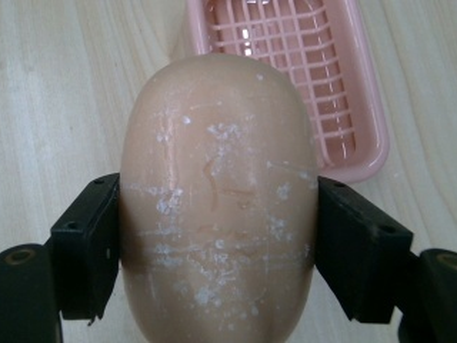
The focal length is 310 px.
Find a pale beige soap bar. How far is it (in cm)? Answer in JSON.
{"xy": [219, 196], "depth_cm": 6.9}
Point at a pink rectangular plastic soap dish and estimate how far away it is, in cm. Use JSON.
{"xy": [300, 35], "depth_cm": 17.0}
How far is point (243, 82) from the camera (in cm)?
7.4
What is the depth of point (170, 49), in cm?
18.6
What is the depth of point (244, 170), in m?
0.07
